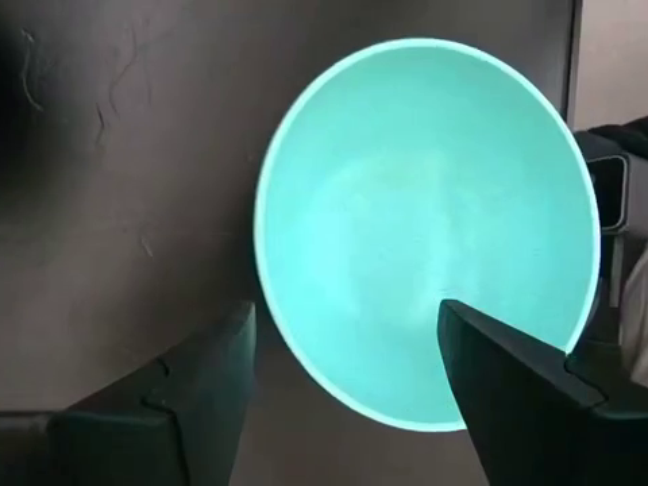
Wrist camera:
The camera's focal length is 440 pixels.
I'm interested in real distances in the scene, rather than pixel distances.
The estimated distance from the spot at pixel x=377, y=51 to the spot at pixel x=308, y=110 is 1.2in.
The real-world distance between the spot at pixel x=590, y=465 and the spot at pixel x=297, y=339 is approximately 4.0in.
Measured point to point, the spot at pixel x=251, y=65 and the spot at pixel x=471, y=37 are 5.3in apart.
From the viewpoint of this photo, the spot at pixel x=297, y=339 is 5.8in away.
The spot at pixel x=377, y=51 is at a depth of 6.0in.
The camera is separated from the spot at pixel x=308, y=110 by 6.0in.
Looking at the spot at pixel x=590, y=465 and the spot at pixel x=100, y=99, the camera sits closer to the spot at pixel x=590, y=465.
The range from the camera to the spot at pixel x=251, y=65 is 8.5in.
